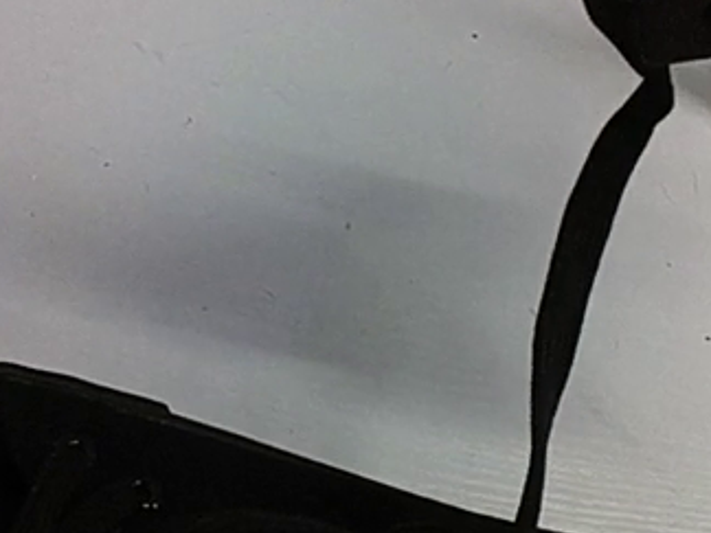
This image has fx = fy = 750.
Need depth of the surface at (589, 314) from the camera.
266 millimeters, roughly.
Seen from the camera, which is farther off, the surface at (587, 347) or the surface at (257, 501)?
The surface at (587, 347) is further away.
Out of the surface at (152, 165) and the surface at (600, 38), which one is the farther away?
The surface at (600, 38) is farther.
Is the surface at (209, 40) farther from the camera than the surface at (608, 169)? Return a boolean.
true
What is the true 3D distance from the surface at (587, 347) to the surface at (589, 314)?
I'd say 17 millimeters.
